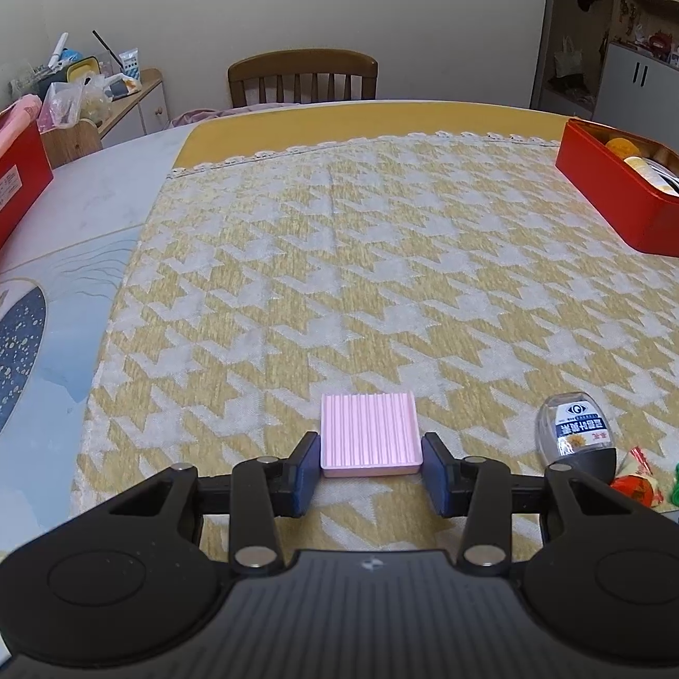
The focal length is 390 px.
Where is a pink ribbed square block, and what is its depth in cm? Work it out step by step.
Pixel: (370, 434)
Opposite edges: (369, 394), (371, 475)
Size in the image = √((371 − 369)² + (475 − 394)²) = 81 px
True size ≈ 3.5 cm
Depth = focal length × true size ÷ size in the image = 390 × 3.5 ÷ 81 = 16.9 cm
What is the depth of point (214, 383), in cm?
19.5
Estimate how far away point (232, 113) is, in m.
0.85
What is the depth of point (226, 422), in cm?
18.0
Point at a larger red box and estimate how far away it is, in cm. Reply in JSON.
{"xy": [654, 222], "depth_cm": 26.6}
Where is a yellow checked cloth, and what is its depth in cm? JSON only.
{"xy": [448, 269], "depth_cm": 25.7}
